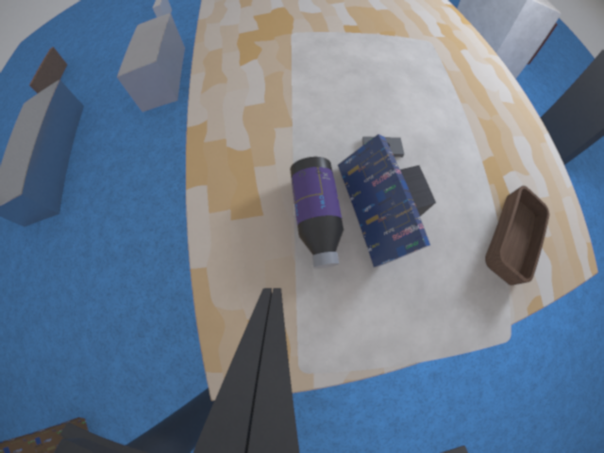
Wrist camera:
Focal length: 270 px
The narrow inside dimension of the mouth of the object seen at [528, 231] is 6.5 centimeters.
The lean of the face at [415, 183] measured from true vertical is 90 deg.
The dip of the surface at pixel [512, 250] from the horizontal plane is 0 deg.
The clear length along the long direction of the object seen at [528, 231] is 13.4 centimeters.
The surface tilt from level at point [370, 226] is 50 deg.
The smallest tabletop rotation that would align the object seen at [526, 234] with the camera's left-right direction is 54 deg.
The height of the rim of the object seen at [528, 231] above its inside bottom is 3.2 centimeters.
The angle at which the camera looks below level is 73 deg.
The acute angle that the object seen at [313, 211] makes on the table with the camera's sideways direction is 82 deg.
